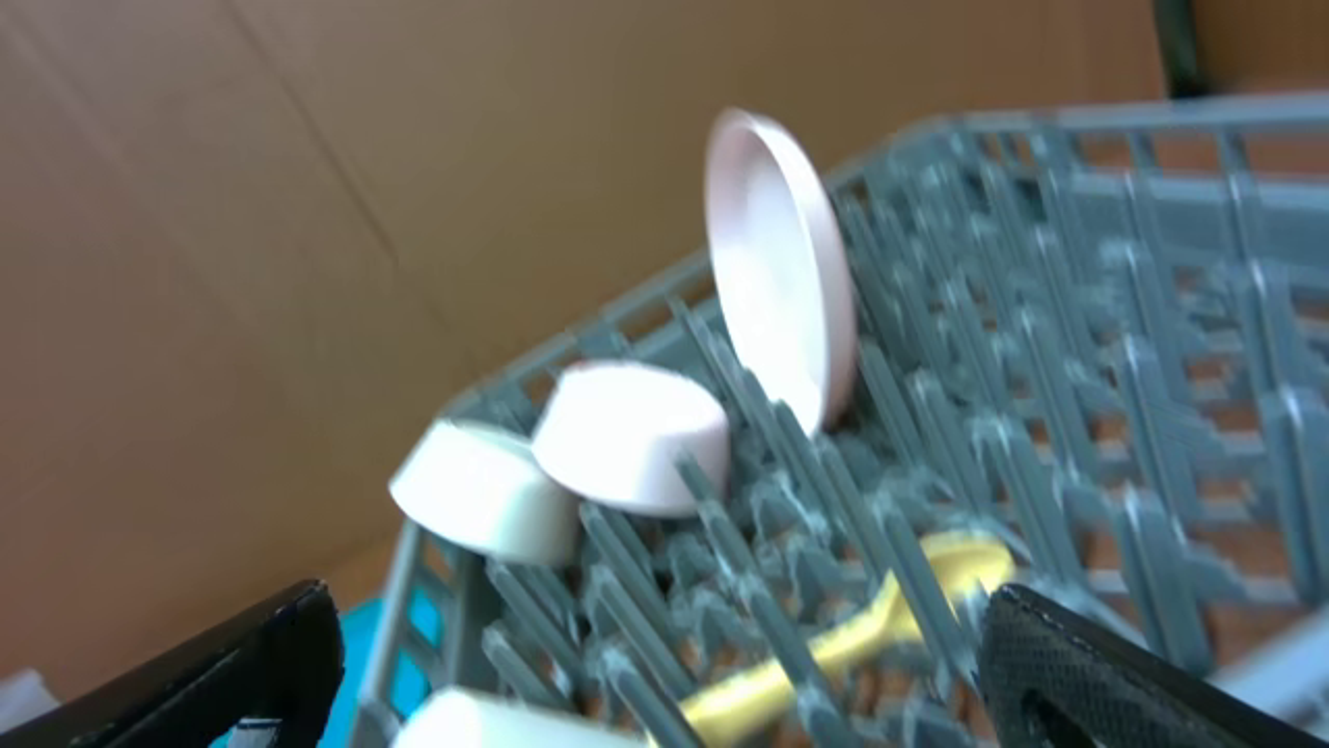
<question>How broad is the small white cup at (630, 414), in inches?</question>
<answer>4.3 in or so.</answer>
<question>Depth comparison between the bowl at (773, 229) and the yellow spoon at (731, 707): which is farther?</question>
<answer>That would be the bowl.</answer>
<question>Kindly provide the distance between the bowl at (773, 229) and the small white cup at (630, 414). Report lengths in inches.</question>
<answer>The distance is about 5.9 in.</answer>
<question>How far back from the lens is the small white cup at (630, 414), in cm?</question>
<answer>It's roughly 36.6 cm from the lens.</answer>
